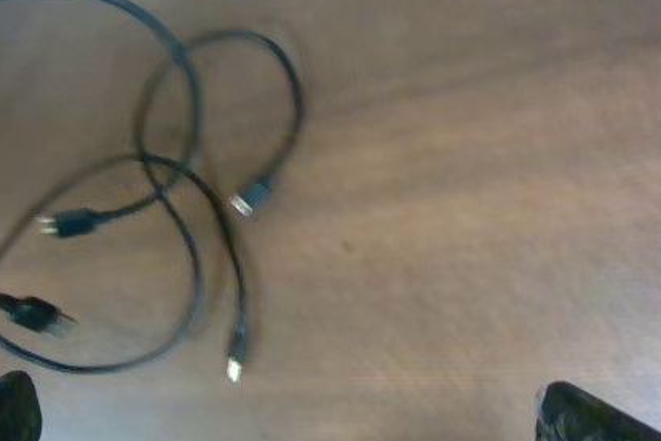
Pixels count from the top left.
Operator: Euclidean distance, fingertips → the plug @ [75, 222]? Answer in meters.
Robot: My estimate: 0.404 metres.
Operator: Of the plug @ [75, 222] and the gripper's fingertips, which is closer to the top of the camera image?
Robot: The plug @ [75, 222] is nearer the top of the camera image than the gripper's fingertips.
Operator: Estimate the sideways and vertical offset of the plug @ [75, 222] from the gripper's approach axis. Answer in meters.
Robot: Go 0.191 metres left and 0.123 metres down.
